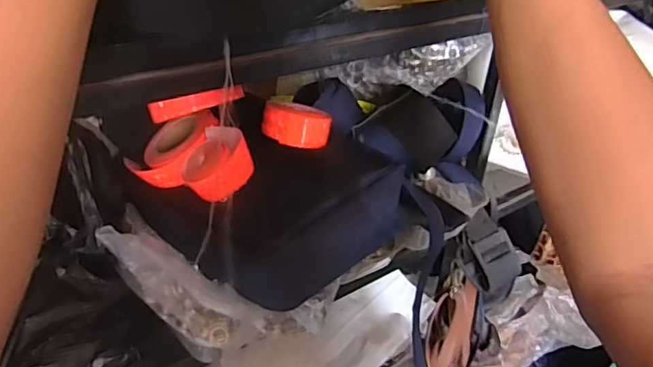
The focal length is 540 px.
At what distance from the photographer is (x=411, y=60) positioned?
0.593 m

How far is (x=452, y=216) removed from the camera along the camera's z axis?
22.43 inches

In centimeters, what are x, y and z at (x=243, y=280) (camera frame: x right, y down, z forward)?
(-5.7, 6.6, 37.0)

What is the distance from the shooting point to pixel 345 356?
656mm

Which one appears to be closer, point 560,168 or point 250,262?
point 560,168

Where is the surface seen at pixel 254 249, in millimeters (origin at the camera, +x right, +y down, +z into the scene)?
(-49, 45, 367)

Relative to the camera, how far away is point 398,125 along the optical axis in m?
0.547

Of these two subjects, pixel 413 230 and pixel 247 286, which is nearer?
pixel 247 286

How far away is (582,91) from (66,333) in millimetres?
371

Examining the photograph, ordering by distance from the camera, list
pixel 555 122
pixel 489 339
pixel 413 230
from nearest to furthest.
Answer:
1. pixel 555 122
2. pixel 413 230
3. pixel 489 339

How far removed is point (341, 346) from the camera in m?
0.668

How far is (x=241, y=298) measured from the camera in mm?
387

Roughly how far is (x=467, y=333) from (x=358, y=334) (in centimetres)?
17.2

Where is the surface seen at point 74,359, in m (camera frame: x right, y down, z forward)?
(-0.181, 0.127, 0.391)

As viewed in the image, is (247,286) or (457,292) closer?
(247,286)

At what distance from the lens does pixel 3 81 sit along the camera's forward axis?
183 millimetres

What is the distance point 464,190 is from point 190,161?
1.095 feet

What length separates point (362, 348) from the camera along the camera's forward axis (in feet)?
2.186

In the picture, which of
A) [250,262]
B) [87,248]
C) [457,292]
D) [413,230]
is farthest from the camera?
[457,292]

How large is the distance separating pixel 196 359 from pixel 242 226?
0.503ft

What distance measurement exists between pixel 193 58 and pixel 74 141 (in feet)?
0.333

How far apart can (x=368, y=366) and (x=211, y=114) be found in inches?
14.27

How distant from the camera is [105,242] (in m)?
0.408
